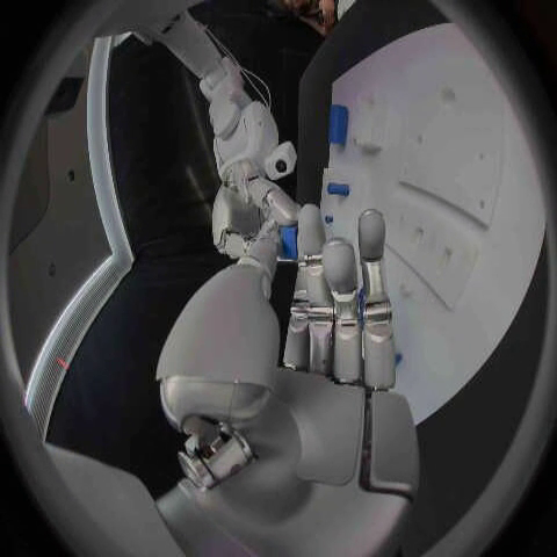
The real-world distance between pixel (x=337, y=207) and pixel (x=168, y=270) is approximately 152.0 centimetres.
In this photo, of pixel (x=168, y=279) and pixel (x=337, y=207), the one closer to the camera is pixel (x=337, y=207).
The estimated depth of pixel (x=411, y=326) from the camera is 14.1 centimetres.
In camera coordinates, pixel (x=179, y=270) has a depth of 124.2 centimetres.
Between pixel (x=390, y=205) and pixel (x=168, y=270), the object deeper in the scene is pixel (x=168, y=270).
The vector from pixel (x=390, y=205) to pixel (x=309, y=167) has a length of 39.0 centimetres.
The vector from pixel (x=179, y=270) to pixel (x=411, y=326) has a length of 154.5 centimetres.
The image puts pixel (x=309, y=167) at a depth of 47.3 centimetres.
